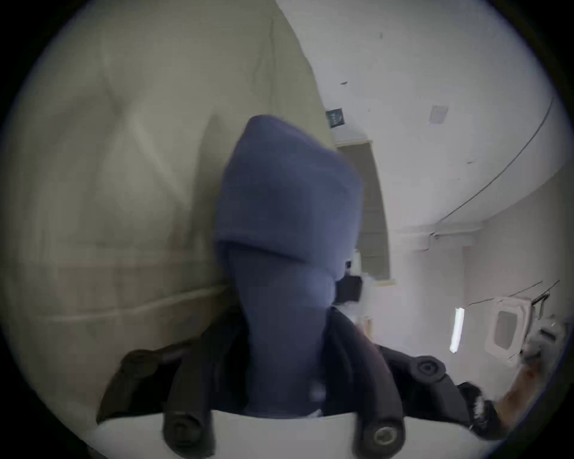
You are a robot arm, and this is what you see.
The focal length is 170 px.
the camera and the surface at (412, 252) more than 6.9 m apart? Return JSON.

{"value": false}

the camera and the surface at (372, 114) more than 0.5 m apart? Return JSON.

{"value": true}

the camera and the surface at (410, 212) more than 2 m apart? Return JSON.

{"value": true}

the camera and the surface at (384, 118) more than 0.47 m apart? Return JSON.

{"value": true}

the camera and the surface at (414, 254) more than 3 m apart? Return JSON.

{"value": true}

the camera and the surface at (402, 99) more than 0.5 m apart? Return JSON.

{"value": true}

